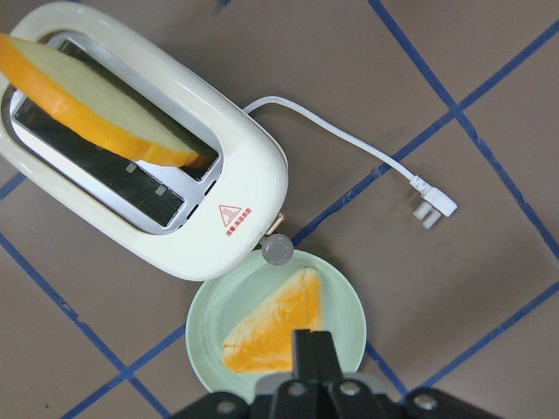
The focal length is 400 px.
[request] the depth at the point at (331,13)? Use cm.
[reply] 41.9 centimeters.
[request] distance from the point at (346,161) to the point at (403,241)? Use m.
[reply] 0.112 meters.
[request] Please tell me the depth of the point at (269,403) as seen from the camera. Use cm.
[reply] 11.4 centimeters.
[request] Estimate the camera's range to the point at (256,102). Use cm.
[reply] 42.4 centimeters.
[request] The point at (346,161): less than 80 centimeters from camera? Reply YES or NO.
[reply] YES.
